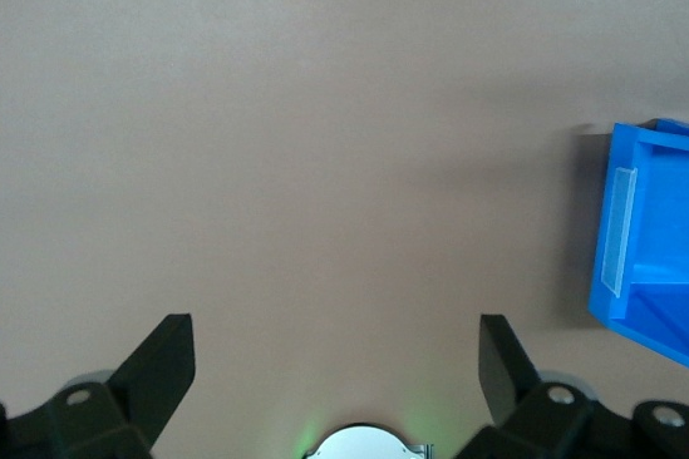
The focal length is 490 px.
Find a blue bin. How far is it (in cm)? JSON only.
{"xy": [680, 255], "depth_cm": 63.1}
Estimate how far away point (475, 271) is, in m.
0.64
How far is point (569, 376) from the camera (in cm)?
67.8
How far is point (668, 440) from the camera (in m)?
0.09
